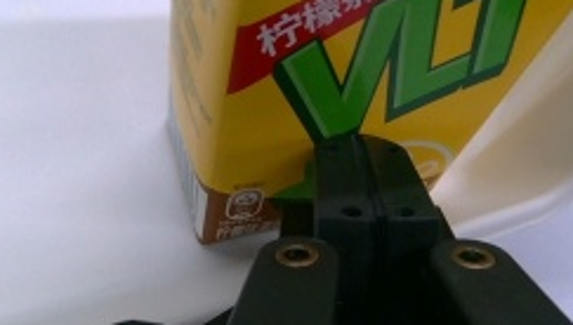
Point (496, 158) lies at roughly 0.137 m from the camera.
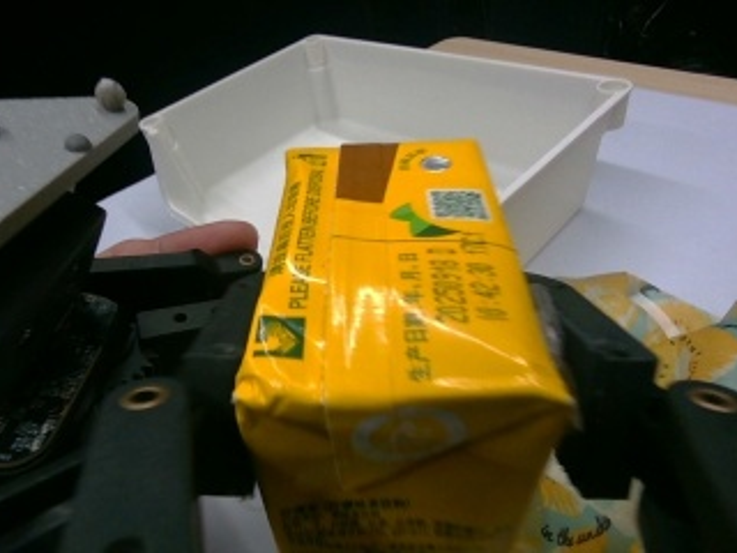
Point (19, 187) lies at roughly 0.073 m from the camera.
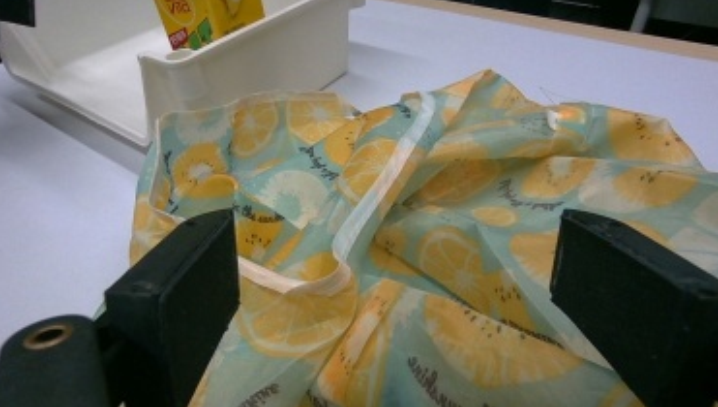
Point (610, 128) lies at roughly 0.209 m from the camera.
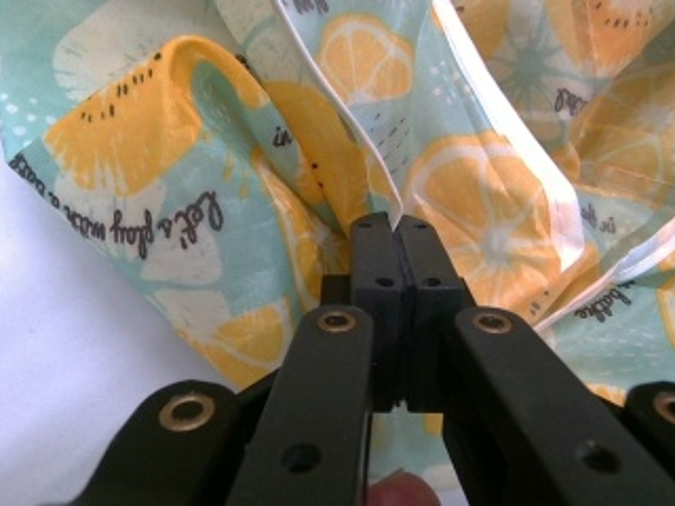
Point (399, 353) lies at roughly 0.082 m from the camera.
